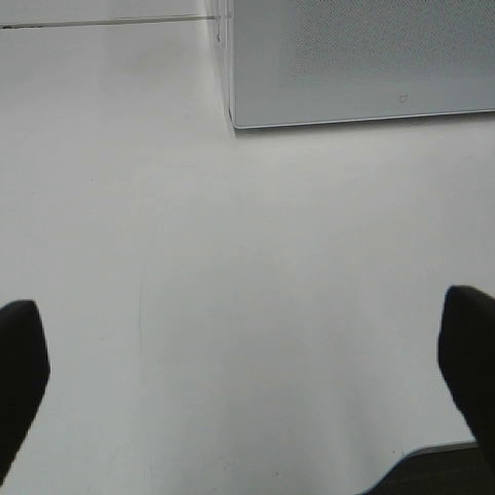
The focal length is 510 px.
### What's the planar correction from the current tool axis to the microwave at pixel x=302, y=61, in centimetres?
5.8 to the right, 4.7 up

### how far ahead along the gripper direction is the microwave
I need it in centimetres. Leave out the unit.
38.4

